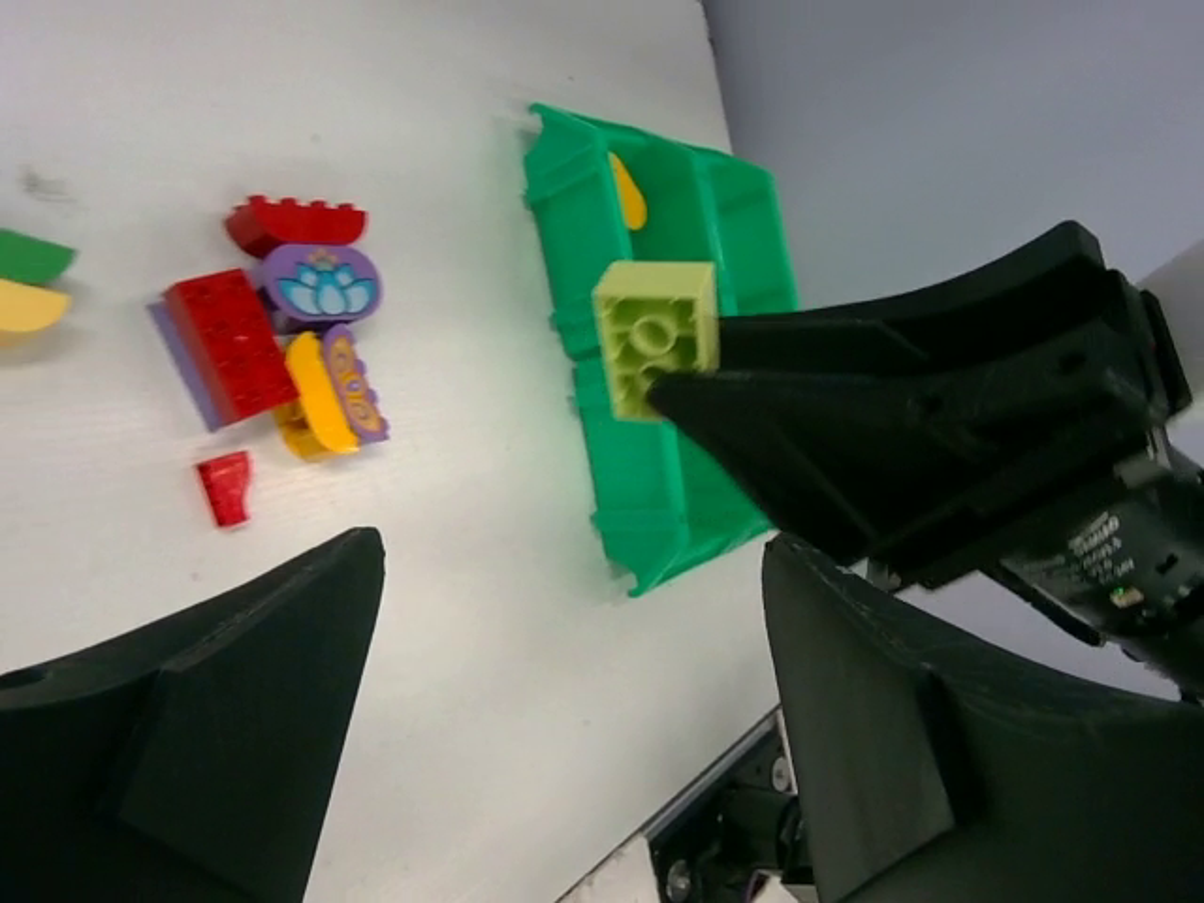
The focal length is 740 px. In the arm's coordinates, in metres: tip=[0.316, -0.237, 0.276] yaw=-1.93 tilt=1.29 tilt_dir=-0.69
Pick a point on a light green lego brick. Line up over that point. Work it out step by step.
Light green lego brick: at (653, 309)
Where the gripper would land: (136, 600)
Offset right in the image ≈ 0.043 m
Offset up in the image ≈ 0.072 m
Image right, in the arm's axes = (cos(yaw), sin(yaw)) = (cos(-1.93), sin(-1.93)) = (-0.352, -0.936)
Image up, in the arm's axes = (-sin(yaw), cos(yaw)) = (0.936, -0.352)
Move = offset right × image right + offset up × image up = 0.043 × (-0.352, -0.936) + 0.072 × (0.936, -0.352) = (0.052, -0.066) m
Target = tip + move = (0.316, -0.237) + (0.052, -0.066) = (0.368, -0.303) m
Length of the move = √(0.052² + (-0.066)²) = 0.084 m
Lined up before the move (within 0.02 m)? 0.084 ≥ 0.02, so no
